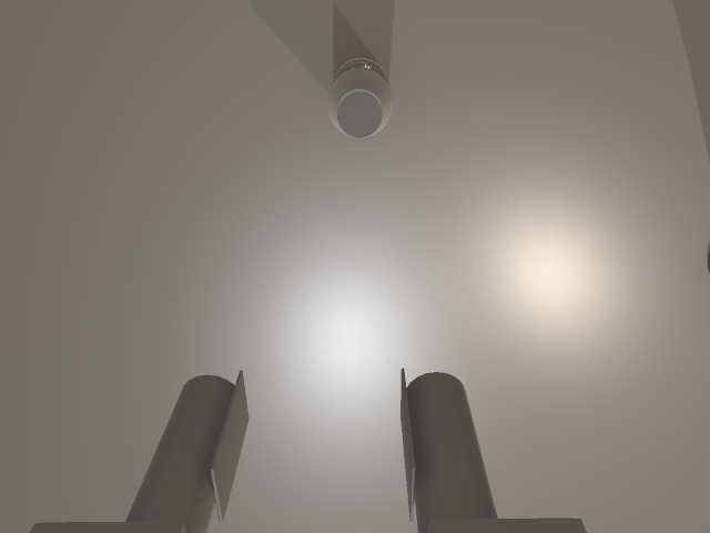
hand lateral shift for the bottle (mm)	8 right
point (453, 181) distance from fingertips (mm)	427
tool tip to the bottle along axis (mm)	279
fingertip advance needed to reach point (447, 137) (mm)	408
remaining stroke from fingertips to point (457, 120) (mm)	409
